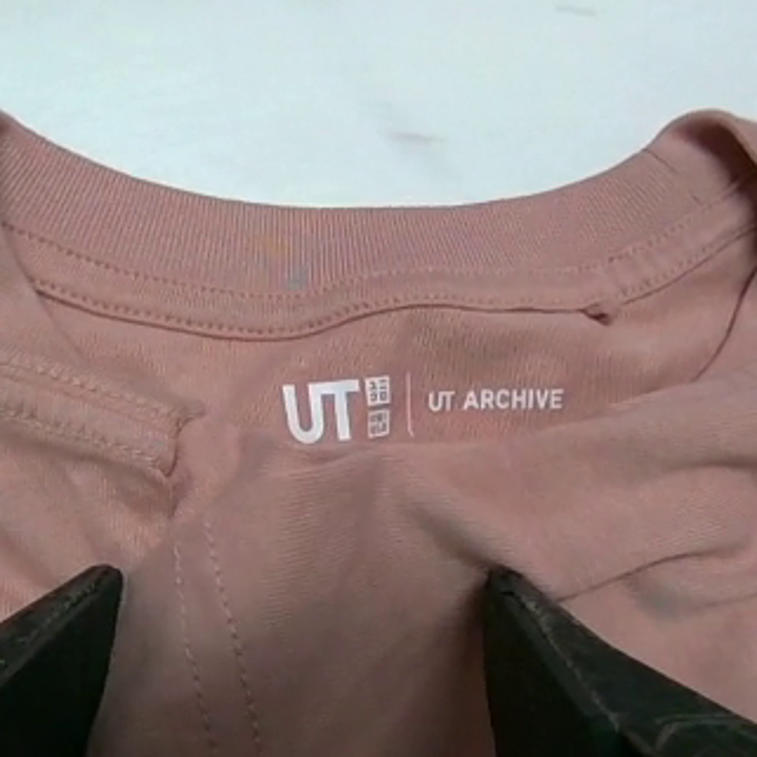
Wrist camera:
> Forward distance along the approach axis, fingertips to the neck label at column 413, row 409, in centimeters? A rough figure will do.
3 centimeters
